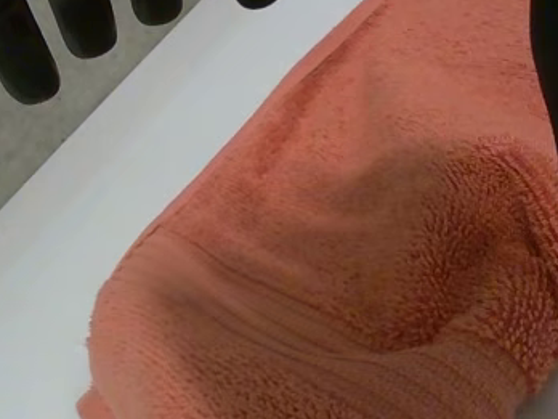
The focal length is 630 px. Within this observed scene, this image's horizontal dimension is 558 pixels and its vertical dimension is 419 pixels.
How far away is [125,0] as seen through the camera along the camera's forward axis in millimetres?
627

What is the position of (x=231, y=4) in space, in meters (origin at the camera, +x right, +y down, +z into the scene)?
(-0.043, -0.187, 0.575)

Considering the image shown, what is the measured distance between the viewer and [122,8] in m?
0.629

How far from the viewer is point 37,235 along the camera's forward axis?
19.25 inches

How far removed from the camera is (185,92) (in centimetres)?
48.7

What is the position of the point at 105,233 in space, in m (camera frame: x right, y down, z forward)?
(-0.112, 0.016, 0.403)

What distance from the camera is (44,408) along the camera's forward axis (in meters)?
0.304

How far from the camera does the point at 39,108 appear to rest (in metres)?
0.617

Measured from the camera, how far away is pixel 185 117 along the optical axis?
1.470 feet

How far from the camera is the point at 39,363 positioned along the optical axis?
13.31 inches

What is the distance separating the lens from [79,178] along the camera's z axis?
0.514 m

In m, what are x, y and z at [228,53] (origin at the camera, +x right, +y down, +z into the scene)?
(-0.039, -0.119, 0.484)
